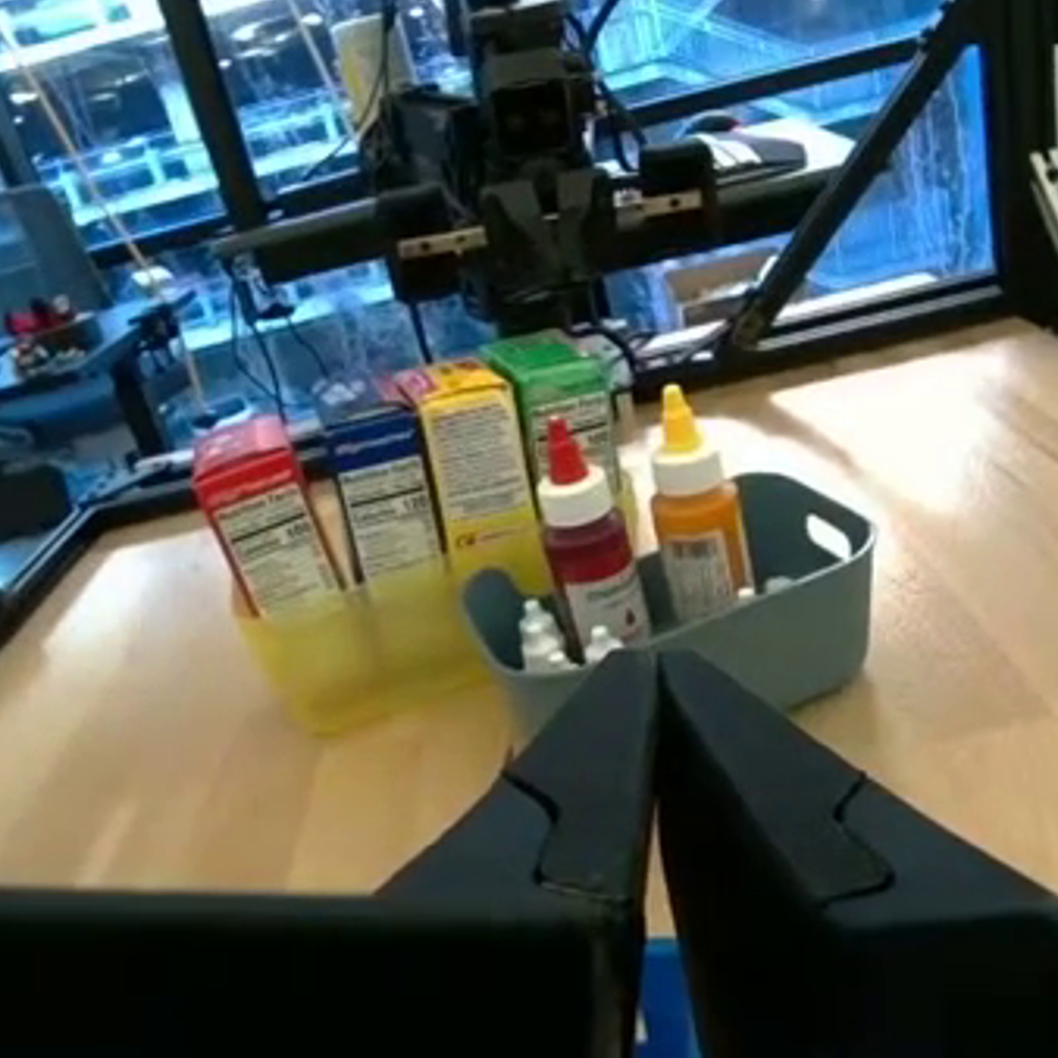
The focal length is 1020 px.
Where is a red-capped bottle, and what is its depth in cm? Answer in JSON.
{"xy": [586, 539], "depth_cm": 38.8}
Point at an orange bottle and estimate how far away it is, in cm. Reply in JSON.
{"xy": [699, 511], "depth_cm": 38.9}
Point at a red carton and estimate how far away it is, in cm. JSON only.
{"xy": [251, 496], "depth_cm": 42.4}
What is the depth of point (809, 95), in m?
3.328
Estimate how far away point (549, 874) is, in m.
0.060
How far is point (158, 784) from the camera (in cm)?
44.7
